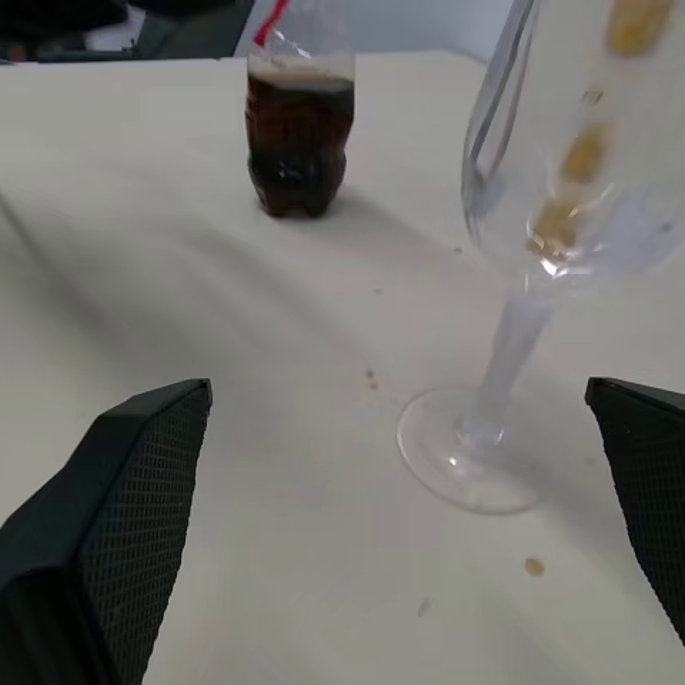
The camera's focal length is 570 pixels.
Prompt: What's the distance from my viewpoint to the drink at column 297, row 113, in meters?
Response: 0.331

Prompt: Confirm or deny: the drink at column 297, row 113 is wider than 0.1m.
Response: No

